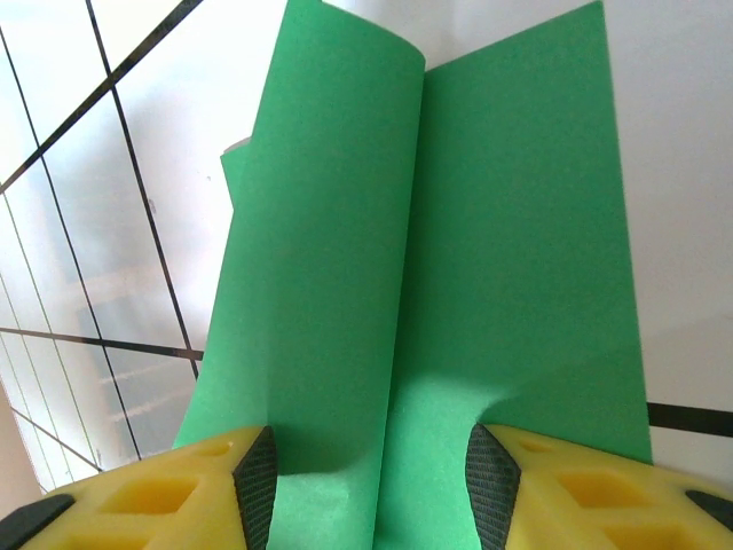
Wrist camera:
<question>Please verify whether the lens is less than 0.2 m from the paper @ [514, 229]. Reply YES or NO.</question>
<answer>YES</answer>
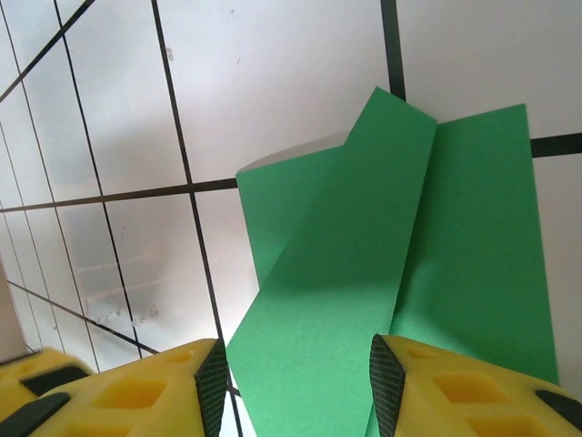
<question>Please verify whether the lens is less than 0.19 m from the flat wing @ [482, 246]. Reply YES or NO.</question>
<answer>YES</answer>
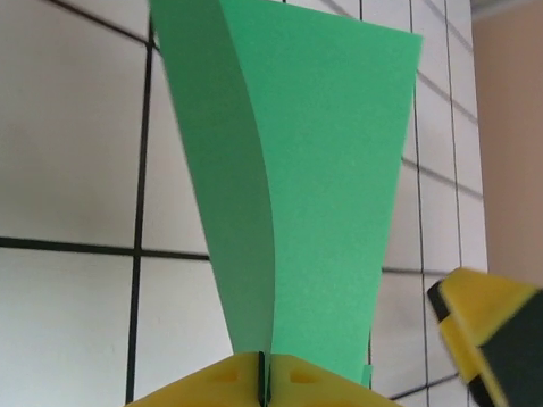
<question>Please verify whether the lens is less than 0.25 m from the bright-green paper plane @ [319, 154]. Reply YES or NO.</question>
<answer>YES</answer>
